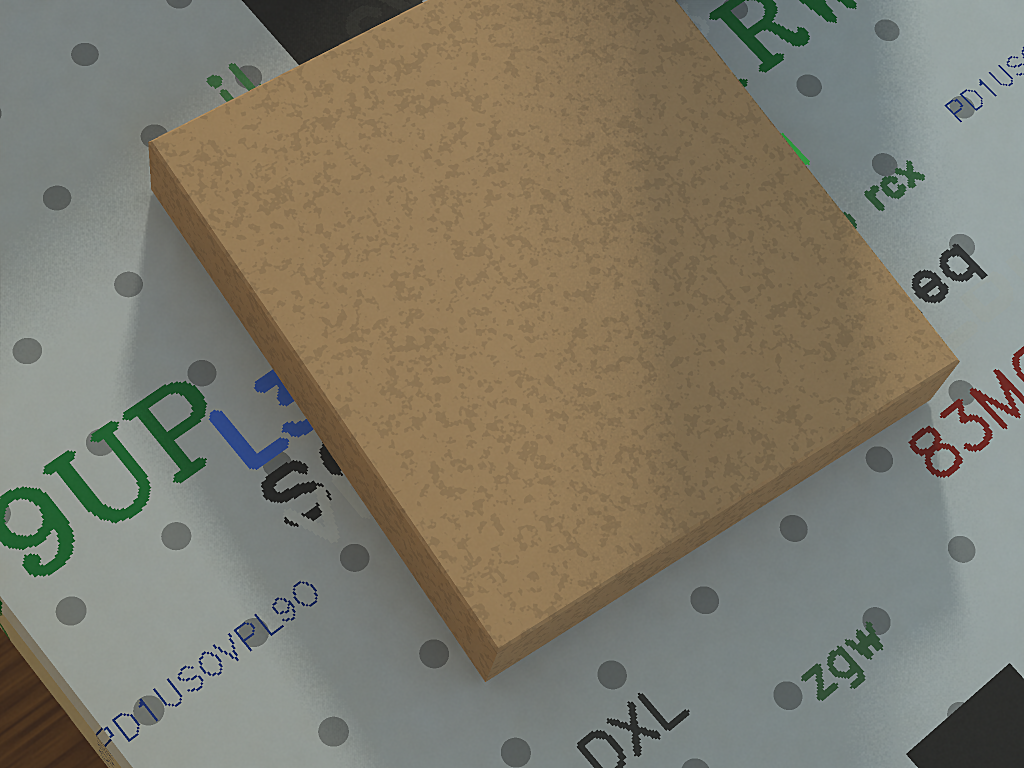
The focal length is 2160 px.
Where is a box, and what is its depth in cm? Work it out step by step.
Position in the image: (545, 296)
Edge pixels: (384, 23), (727, 528)
Span in the image = √((727 − 384)² + (528 − 23)²) = 610 px
True span ≈ 17.1 cm
Depth = focal length × true span / span in the image = 2160 × 17.1 / 610 = 60.6 cm
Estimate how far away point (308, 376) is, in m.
0.565
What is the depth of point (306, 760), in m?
0.553
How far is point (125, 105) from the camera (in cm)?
62.1
